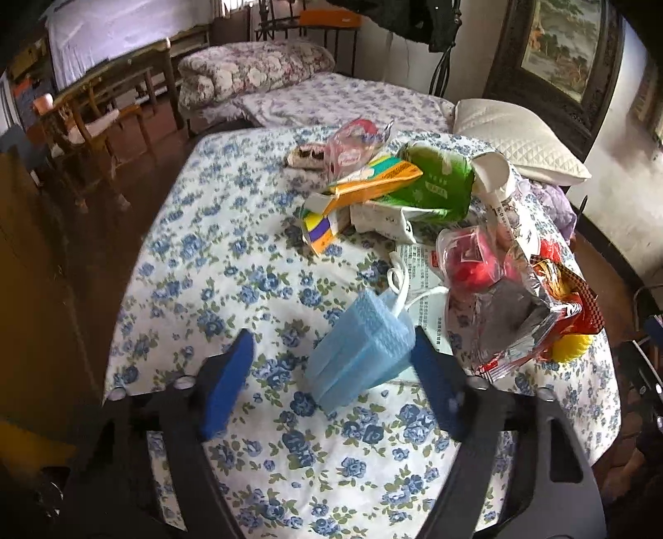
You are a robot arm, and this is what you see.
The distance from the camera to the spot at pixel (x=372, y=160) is 8 inches.
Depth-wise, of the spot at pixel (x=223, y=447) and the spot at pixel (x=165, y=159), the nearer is the spot at pixel (x=223, y=447).
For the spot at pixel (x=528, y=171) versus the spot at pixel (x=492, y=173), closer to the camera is the spot at pixel (x=492, y=173).
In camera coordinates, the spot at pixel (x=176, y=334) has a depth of 6 inches.
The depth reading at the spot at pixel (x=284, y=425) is 5 inches.
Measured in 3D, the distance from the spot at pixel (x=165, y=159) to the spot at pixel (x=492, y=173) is 65 inches.
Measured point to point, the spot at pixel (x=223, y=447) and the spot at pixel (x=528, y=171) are 28 inches apart.
